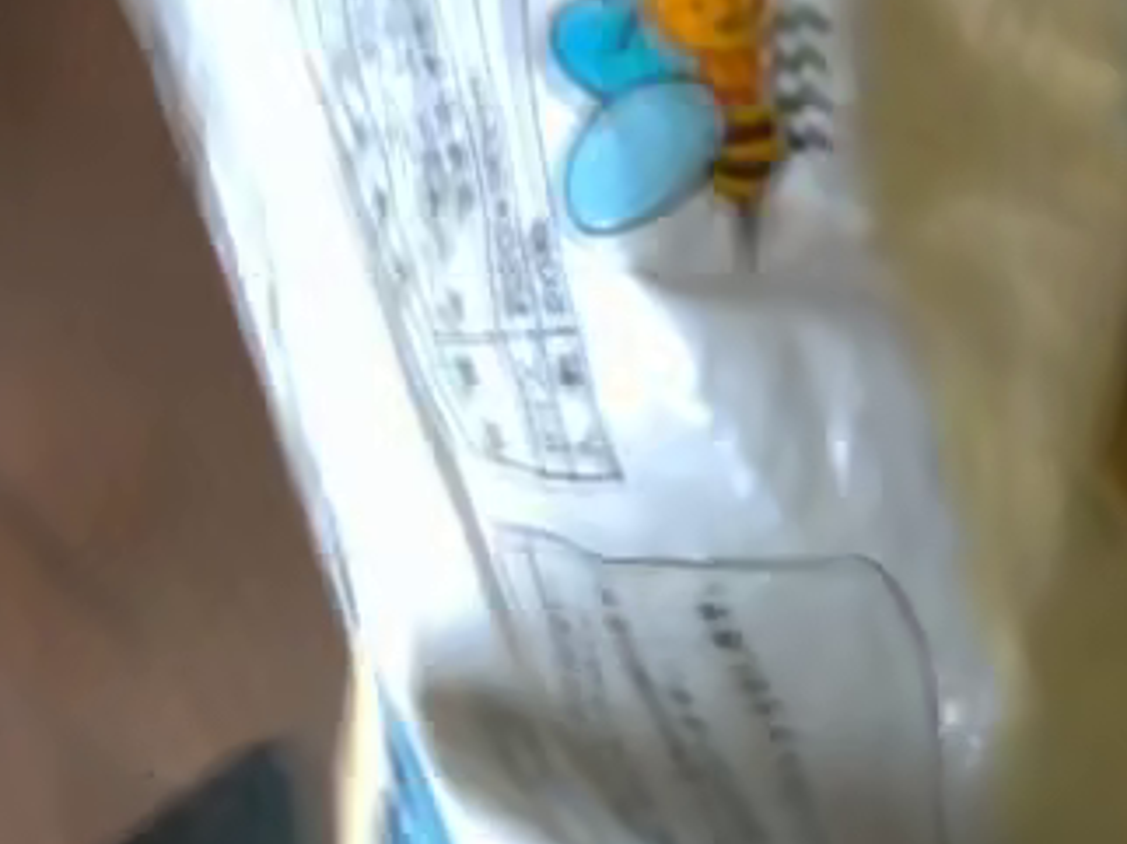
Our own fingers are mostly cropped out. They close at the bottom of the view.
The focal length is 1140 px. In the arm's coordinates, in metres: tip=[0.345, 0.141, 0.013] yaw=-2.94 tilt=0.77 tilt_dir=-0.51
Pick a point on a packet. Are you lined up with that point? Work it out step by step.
Packet: pixel (750, 295)
Spot straight below the gripper: (859, 743)
Error right in the picture ≈ 0.021 m, ignoring height (the point only appears left of the landing spot because of the viewpoint)
Error up in the picture ≈ 0.039 m
Picture right, in the arm's axes = (cos(yaw), sin(yaw)) = (cos(-2.94), sin(-2.94)) = (-0.980, -0.200)
Picture up, in the arm's axes = (-sin(yaw), cos(yaw)) = (0.200, -0.980)
Move = error right * picture right + error up * picture up = 0.021 * (-0.980, -0.200) + 0.039 * (0.200, -0.980) = (-0.013, -0.042) m
Goal = tip + move = (0.345, 0.141) + (-0.013, -0.042) = (0.332, 0.099) m
Length of the move = sqrt((-0.013)^2 + (-0.042)^2) = 0.044 m
Lined up (within 0.02 m)? 0.044 >= 0.02, so no
